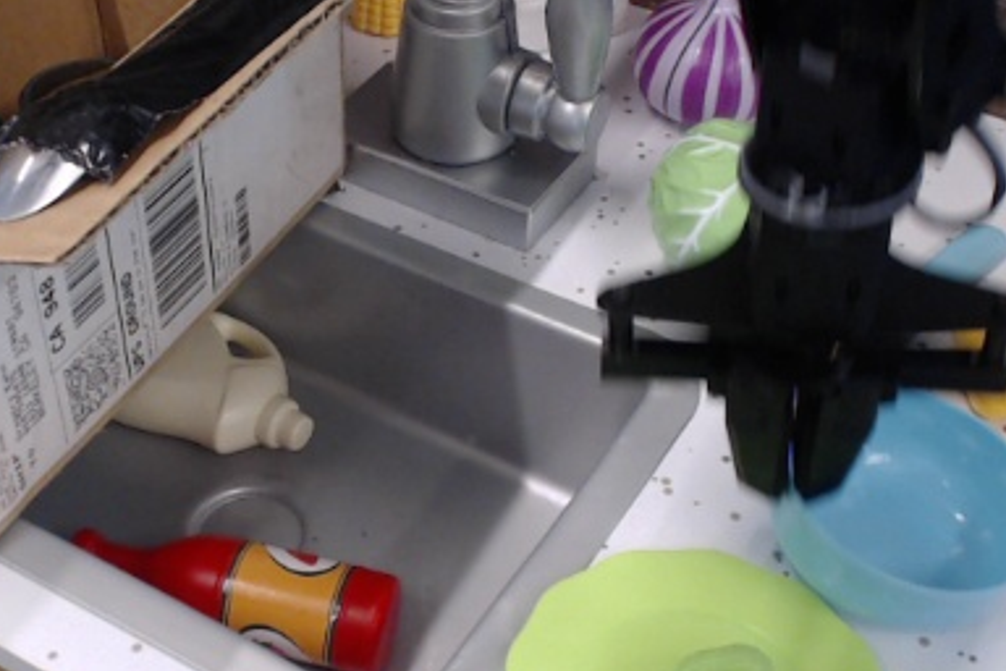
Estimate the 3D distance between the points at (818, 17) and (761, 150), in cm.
3.3
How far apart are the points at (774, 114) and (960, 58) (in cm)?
4.0
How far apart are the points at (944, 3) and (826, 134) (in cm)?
4.2
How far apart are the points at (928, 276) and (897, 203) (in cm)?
5.3
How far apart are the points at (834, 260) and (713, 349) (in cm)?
5.0
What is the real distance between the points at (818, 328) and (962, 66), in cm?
7.7
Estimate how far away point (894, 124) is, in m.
0.337
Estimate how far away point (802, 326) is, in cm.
38.3
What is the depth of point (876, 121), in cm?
33.0
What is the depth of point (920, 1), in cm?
30.0
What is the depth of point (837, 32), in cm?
33.2
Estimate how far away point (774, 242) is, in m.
0.364
